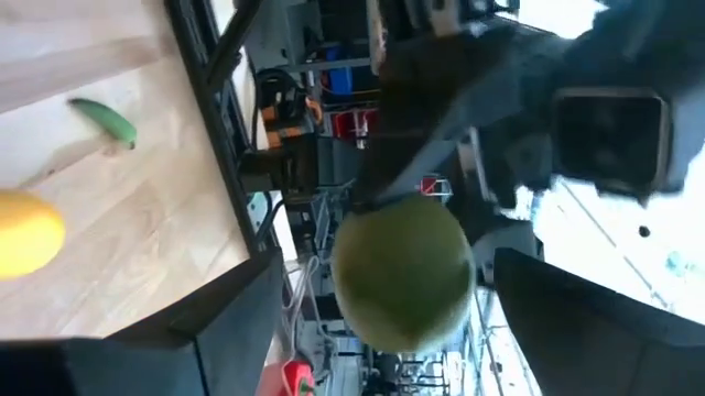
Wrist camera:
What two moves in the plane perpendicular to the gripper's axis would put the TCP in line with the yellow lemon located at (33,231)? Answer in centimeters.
left: 18.2, down: 2.7

